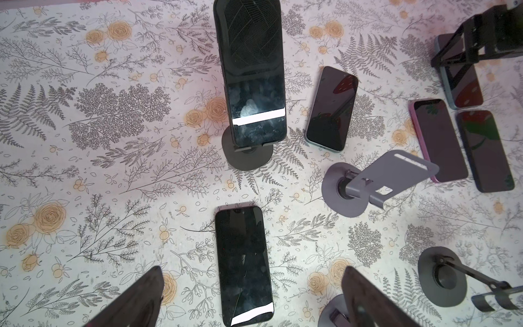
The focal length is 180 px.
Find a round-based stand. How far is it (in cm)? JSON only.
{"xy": [249, 159], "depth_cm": 29.1}
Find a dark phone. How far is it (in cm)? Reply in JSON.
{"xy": [429, 112], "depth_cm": 32.9}
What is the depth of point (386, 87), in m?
0.344
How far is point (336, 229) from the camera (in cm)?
28.3
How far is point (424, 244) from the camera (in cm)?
29.1
